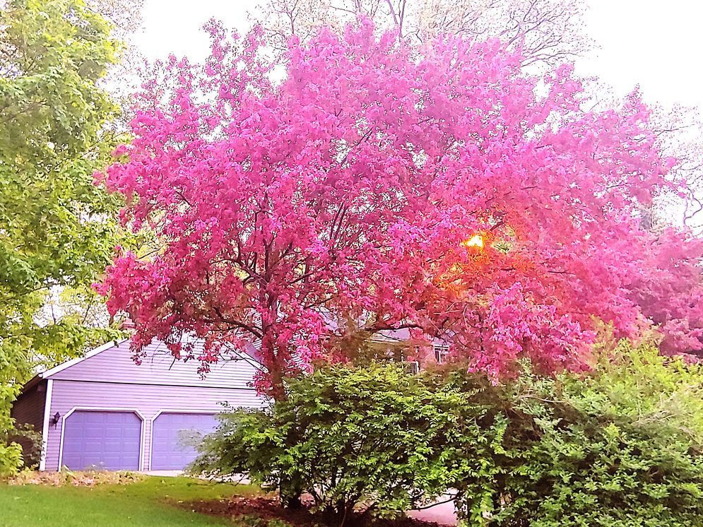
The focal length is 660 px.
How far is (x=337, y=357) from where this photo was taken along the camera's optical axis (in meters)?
9.34

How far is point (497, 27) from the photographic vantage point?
1768 centimetres

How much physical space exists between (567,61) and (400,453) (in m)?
13.6

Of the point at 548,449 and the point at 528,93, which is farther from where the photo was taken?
the point at 528,93

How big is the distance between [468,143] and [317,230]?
2460mm

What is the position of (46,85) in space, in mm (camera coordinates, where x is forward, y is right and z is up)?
(8217, -3790, 2207)

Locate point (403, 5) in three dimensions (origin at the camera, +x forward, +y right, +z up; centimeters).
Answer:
(1783, 141, 695)

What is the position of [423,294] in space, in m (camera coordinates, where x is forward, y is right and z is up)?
(8.45, 0.92, -0.39)

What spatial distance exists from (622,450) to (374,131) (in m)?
5.32

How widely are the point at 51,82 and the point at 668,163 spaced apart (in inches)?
358

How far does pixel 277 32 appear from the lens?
58.2ft

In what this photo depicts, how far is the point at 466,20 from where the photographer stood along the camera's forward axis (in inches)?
682

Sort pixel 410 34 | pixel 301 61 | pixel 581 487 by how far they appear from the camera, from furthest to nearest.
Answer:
pixel 410 34 > pixel 301 61 > pixel 581 487

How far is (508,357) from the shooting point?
779 cm

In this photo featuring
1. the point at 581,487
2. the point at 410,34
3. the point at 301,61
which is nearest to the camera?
the point at 581,487

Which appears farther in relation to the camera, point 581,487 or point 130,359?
point 130,359

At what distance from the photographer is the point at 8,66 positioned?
11513mm

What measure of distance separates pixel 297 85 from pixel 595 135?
4.27m

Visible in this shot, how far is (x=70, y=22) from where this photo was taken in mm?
10485

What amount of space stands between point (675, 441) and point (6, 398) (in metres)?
10.9

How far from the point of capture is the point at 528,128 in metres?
9.85

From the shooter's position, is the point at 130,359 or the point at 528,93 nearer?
the point at 528,93

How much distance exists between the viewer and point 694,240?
1633cm
